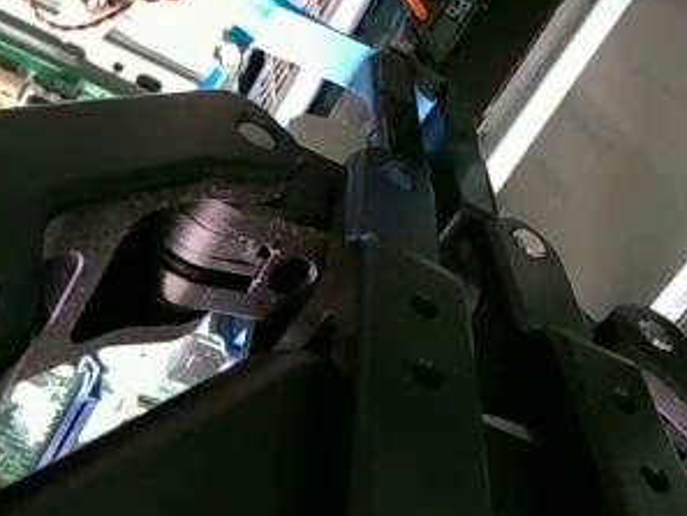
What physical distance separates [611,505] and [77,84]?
0.26 m

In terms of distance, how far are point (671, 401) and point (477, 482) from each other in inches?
1.86

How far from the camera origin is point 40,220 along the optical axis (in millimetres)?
82

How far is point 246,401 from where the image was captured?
83 millimetres

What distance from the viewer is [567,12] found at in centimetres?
16.2

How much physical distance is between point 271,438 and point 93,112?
4.3 centimetres

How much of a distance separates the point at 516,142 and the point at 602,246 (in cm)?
8.3

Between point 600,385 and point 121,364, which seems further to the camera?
point 121,364

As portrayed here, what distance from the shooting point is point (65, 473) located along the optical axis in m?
0.07

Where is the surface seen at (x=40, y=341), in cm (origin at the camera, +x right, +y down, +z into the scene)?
(-3.1, 0.9, 9.5)

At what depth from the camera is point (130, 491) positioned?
0.07 meters

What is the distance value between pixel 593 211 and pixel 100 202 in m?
0.19

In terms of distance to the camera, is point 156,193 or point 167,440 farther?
point 156,193

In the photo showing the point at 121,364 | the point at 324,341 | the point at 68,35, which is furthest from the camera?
the point at 121,364

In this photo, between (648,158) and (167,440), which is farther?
(648,158)

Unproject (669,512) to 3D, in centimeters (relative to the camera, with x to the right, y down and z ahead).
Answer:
(2.9, 2.3, 8.3)

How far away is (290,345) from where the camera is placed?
0.344ft

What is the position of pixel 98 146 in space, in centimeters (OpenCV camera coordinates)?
(-2.6, -1.2, 9.5)

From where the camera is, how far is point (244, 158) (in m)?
0.11

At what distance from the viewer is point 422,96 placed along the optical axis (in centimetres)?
15.4

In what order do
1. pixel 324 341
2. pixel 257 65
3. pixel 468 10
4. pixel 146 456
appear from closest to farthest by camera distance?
1. pixel 146 456
2. pixel 324 341
3. pixel 468 10
4. pixel 257 65

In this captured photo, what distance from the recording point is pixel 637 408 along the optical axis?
0.313ft
